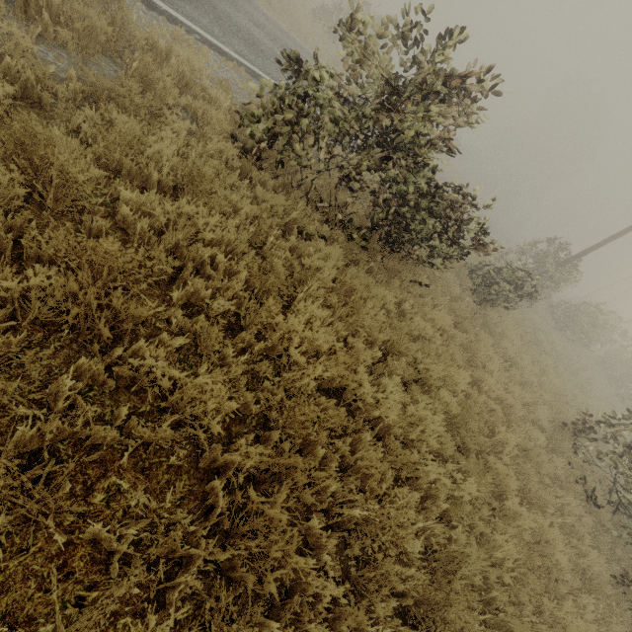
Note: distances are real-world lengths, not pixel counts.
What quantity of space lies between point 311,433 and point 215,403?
1.09 m

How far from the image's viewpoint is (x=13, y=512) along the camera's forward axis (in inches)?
68.8

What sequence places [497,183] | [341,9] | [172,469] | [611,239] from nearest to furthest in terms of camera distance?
[172,469]
[611,239]
[341,9]
[497,183]

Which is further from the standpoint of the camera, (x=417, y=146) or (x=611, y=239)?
(x=611, y=239)

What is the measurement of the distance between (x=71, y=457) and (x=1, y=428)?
456 mm

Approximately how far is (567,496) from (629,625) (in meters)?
2.05

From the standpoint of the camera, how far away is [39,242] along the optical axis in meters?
2.75

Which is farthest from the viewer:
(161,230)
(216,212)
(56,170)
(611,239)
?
(611,239)

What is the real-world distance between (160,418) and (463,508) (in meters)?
4.00

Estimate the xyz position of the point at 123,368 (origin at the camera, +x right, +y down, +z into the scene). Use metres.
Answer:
(-1.63, 0.45, 2.67)

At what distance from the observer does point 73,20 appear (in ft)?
13.8

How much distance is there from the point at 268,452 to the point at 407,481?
252 centimetres

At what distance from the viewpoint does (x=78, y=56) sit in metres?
4.10

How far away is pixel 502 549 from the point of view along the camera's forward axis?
4008mm

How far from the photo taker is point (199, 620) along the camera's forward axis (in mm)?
2213

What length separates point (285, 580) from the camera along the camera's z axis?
2518 millimetres

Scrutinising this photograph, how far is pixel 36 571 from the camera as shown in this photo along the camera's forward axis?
1.86 m

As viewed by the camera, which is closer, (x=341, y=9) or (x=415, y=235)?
(x=415, y=235)

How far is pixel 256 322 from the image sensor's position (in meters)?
3.56

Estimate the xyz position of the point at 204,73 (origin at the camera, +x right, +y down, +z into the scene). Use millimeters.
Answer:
(-2255, -4921, 6414)

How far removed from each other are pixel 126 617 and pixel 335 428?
2262mm

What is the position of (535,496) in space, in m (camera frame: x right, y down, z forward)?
(3.97, 3.25, 5.70)

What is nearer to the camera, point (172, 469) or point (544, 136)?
point (172, 469)
